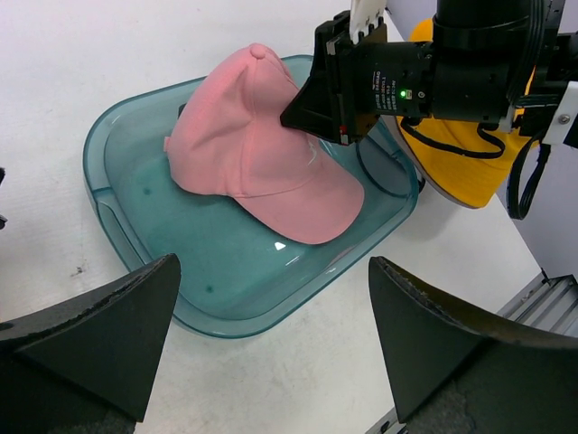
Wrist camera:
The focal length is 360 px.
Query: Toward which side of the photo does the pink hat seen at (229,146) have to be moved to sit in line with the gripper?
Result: right
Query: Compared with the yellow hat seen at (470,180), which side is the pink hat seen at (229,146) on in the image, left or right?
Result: left
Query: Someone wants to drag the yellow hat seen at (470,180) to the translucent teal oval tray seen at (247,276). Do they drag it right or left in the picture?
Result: left
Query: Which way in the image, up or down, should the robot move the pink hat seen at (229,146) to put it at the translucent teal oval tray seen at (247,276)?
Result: down
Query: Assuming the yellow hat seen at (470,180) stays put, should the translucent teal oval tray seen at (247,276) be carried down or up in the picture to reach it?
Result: up
